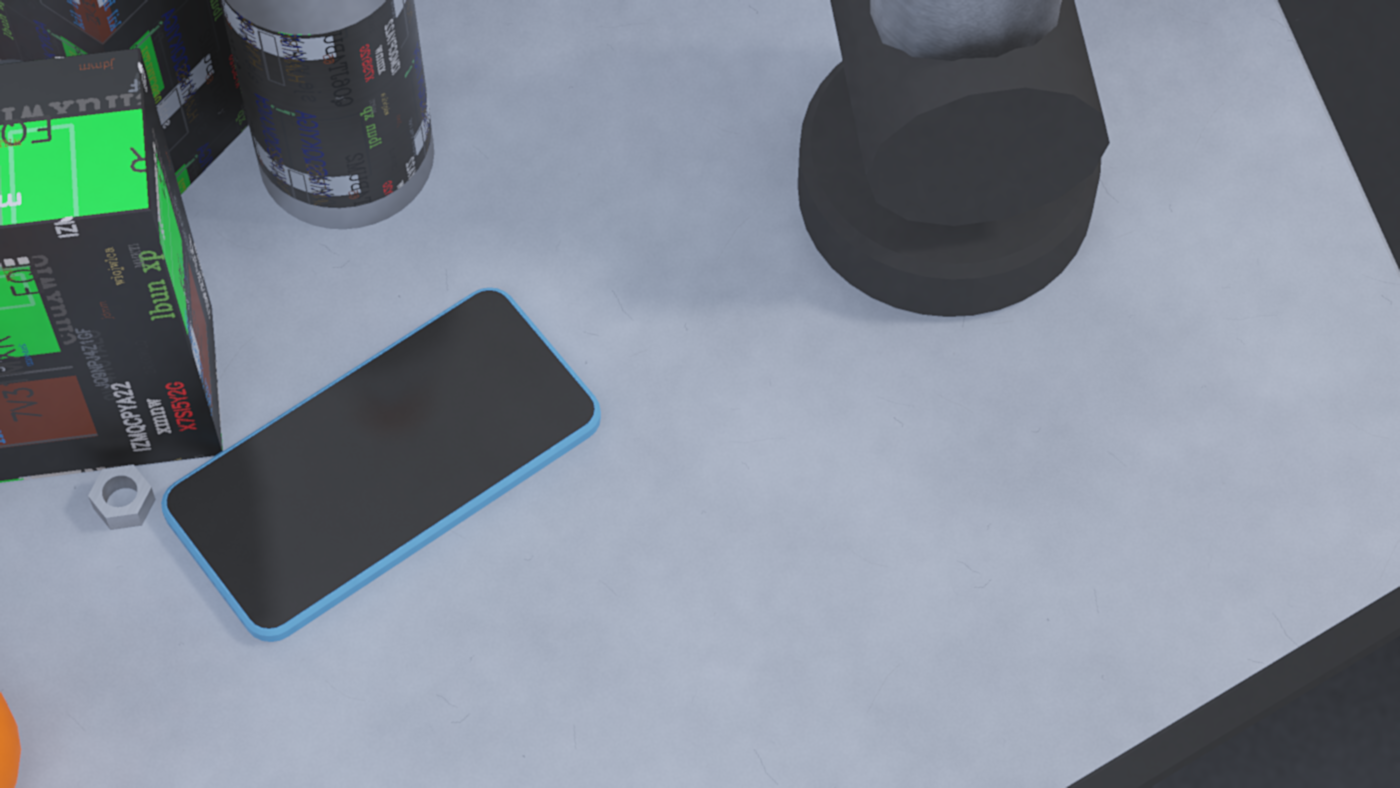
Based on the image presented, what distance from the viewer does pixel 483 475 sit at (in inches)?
43.07

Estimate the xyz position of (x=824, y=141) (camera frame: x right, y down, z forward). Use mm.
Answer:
(45, -92, 1129)

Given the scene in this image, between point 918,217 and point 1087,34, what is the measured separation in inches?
6.06

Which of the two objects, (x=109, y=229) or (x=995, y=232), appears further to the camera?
(x=995, y=232)

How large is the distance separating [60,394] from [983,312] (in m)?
0.33

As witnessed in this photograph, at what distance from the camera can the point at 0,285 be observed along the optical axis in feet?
3.24

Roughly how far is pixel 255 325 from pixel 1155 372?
1.075 ft

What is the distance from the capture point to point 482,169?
3.821ft

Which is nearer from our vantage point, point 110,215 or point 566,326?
point 110,215

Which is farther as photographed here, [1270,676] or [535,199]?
[535,199]

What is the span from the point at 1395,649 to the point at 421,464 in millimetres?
569

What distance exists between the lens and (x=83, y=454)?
1091 millimetres

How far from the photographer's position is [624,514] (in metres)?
1.10

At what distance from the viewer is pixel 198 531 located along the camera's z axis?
108.4cm

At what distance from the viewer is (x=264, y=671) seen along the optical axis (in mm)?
1067

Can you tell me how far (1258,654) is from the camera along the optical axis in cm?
107.0

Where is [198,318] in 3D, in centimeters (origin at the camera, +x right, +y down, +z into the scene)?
(-17.4, -2.6, 107.5)

